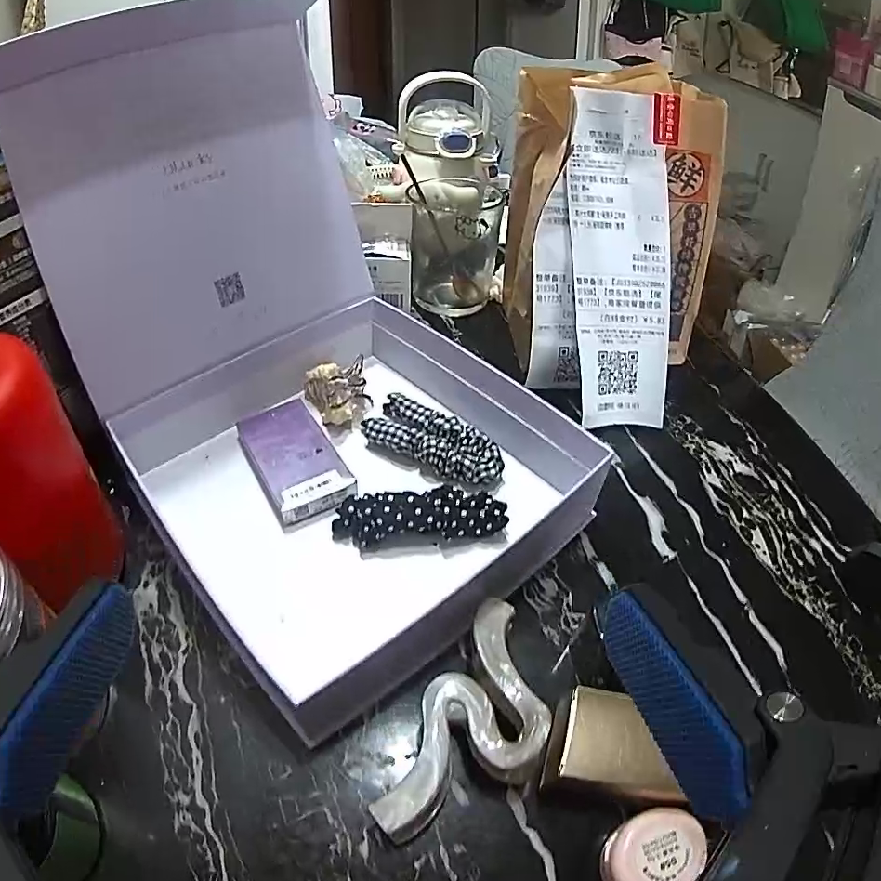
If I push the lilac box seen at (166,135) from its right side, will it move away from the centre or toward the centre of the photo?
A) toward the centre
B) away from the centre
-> B
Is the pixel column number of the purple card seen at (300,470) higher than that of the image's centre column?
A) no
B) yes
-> A
